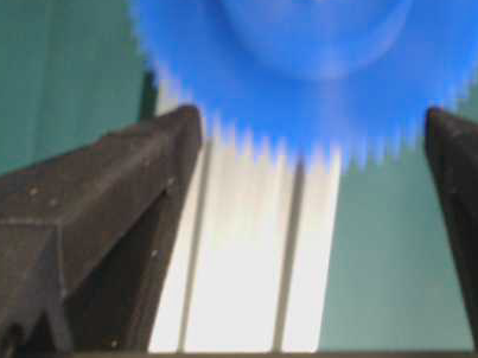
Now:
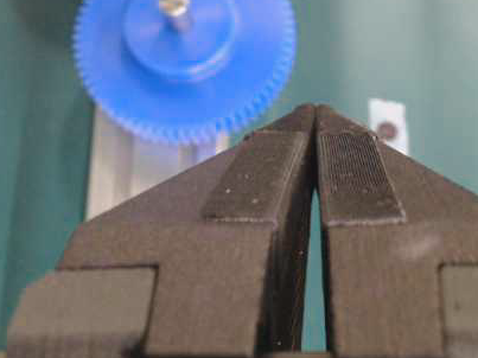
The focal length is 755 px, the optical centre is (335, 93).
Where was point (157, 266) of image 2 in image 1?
on the gripper
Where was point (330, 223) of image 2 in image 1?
on the gripper
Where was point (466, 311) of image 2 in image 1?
on the gripper
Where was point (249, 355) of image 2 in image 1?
on the gripper
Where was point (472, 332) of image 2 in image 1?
on the gripper
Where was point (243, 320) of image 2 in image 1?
on the gripper
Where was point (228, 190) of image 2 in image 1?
on the gripper
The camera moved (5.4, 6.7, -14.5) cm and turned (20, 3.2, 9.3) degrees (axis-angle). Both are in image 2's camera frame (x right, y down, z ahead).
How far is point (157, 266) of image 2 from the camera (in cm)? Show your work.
Match in image 1: it moves with the camera, so can't triangulate
Estimated depth ~ 9.0 cm
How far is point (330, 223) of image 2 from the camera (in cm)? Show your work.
Match in image 1: it moves with the camera, so can't triangulate
Estimated depth ~ 10.1 cm
